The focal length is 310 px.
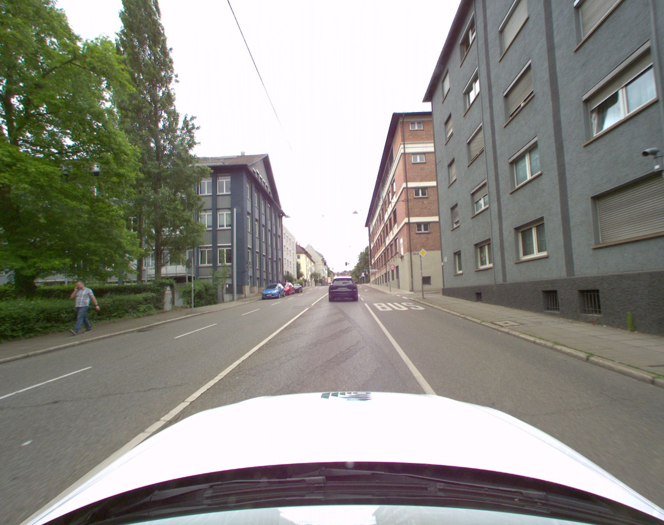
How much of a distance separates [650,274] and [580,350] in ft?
8.32

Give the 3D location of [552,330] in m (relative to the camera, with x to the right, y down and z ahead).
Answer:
(5.44, 1.65, 7.29)

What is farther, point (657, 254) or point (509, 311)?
point (509, 311)

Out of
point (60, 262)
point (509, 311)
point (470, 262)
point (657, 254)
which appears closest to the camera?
point (657, 254)

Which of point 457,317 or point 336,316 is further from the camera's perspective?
point 336,316

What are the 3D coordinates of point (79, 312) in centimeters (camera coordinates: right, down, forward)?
(-897, 177, 1116)

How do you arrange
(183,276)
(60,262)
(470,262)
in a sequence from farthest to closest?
(183,276)
(470,262)
(60,262)

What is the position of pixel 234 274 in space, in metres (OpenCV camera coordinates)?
(-10.04, 1.20, 31.89)

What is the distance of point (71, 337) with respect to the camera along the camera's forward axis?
34.7 ft

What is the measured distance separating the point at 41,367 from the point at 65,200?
21.8 feet

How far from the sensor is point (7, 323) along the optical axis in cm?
959

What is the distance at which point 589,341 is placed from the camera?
595 centimetres

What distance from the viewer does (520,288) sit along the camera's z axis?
10.9 metres

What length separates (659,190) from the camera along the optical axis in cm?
617

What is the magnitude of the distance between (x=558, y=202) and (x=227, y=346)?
1012 centimetres

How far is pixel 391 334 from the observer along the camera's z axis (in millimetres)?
7903

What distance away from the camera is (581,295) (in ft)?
26.6

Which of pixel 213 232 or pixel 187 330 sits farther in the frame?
pixel 213 232

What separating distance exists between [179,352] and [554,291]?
10.9 m

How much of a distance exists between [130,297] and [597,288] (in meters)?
18.3

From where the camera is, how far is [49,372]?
20.4 ft

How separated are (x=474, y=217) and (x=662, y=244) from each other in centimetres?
910

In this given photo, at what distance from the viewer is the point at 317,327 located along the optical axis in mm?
9549
